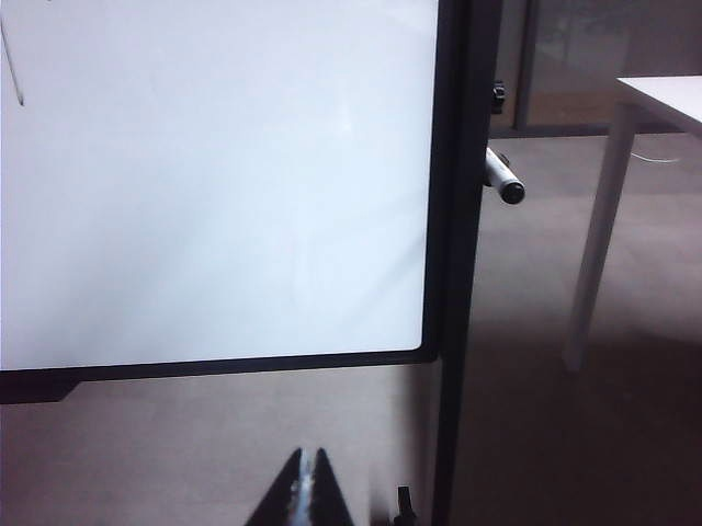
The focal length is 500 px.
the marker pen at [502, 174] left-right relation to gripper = Right
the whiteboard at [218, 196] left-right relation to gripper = Left
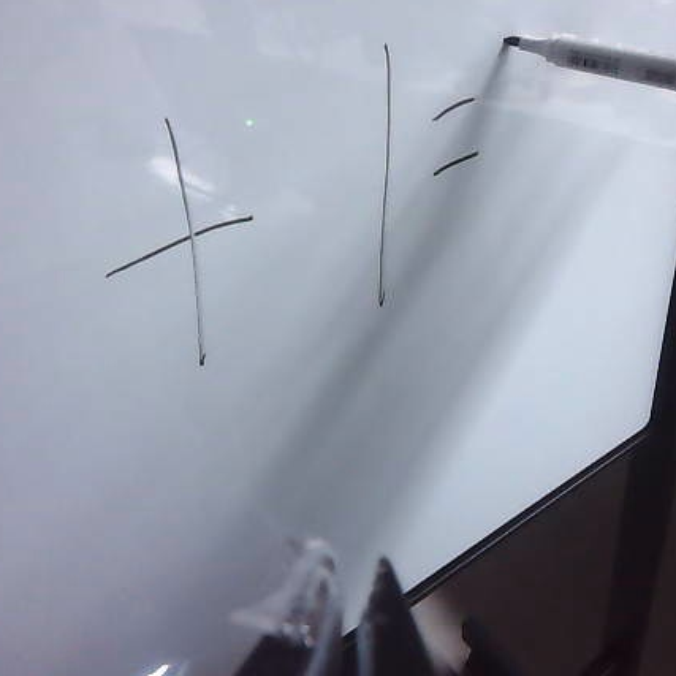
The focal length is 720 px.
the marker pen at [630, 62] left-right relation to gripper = Right
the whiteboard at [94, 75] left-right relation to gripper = Left
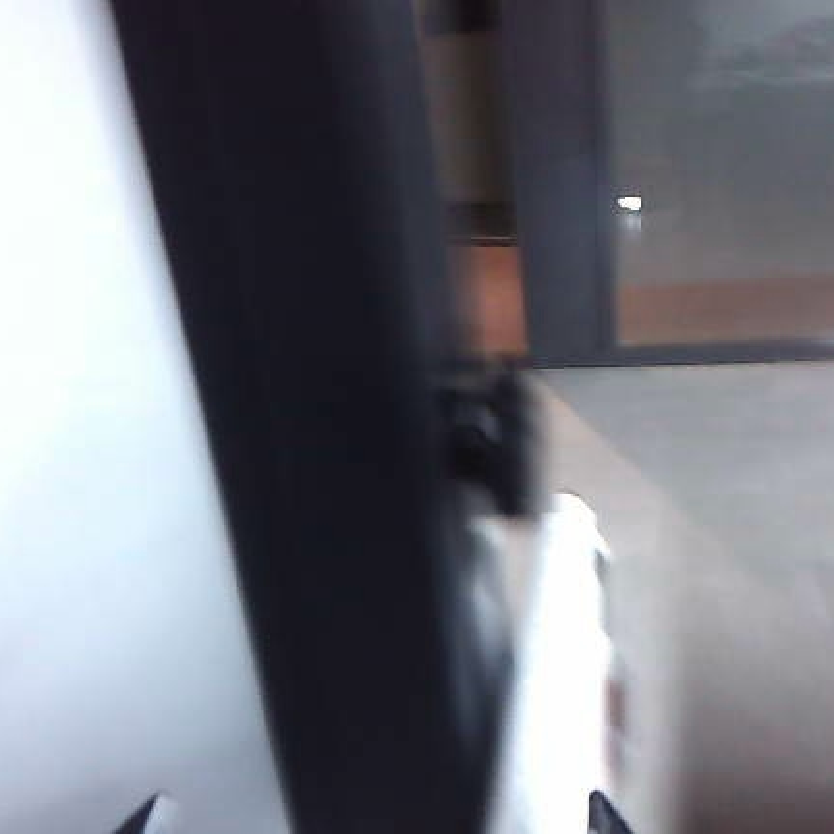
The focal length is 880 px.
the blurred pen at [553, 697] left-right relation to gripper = Right
